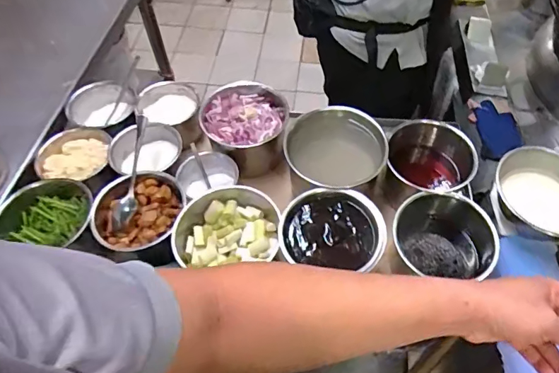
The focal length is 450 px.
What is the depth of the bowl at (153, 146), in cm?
78.1
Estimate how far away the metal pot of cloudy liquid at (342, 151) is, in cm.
79.9
